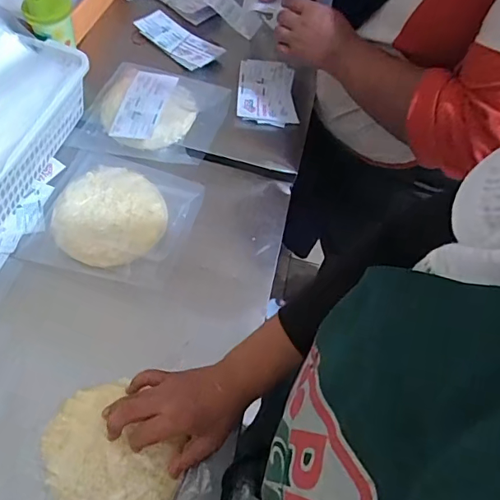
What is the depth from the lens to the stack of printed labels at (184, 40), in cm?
83.1
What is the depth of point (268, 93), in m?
0.770
